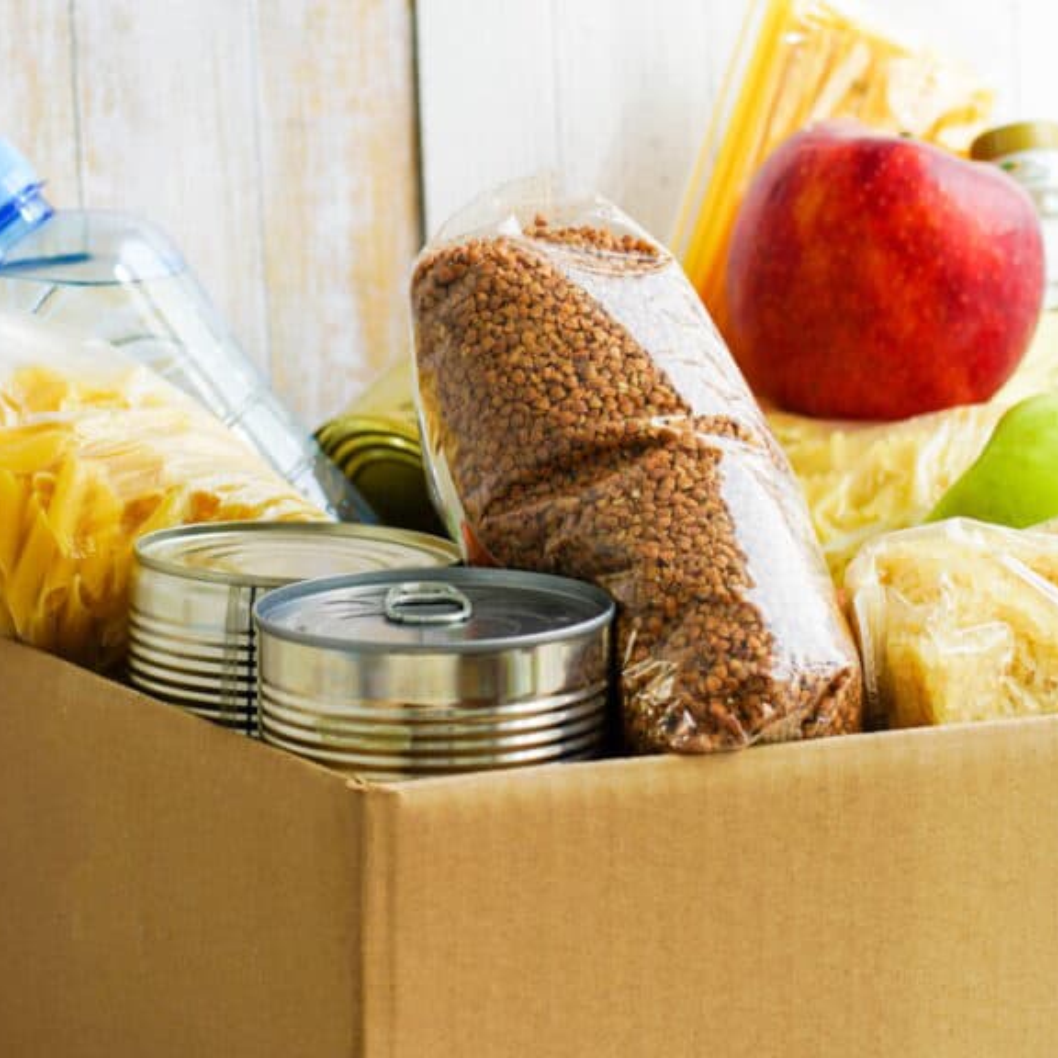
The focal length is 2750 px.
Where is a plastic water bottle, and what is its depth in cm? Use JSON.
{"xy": [120, 302], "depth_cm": 84.5}
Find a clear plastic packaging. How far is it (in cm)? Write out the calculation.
Position in the image: (627, 471)
Endpoints: (463, 217), (801, 737)
Size in the image = sqrt((801 - 463)**2 + (737 - 217)**2) = 620 px
Real size ~ 15.1 cm
Distance = focal length * real size / size in the image = 2750 * 15.1 / 620 = 67.0 cm
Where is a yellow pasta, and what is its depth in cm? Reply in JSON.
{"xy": [65, 504], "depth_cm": 70.4}
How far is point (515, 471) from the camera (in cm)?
67.5
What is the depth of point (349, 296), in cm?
95.7
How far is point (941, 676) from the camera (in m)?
0.66
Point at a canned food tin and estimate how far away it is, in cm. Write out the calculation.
Position in the image: (432, 671)
Endpoints: (259, 671), (607, 667)
Size in the image = sqrt((607 - 259)**2 + (671 - 667)**2) = 348 px
Real size ~ 7.7 cm
Distance = focal length * real size / size in the image = 2750 * 7.7 / 348 = 60.8 cm
